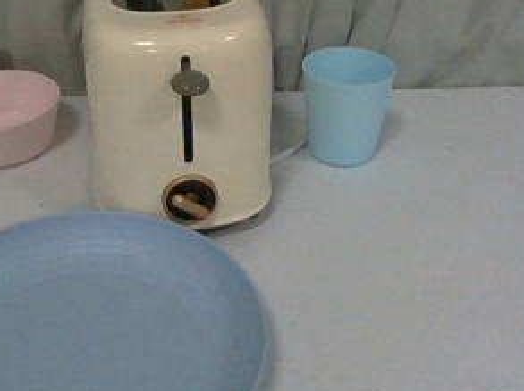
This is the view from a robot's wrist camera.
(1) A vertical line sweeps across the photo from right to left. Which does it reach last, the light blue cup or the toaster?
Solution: the toaster
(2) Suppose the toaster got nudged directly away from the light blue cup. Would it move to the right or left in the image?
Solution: left
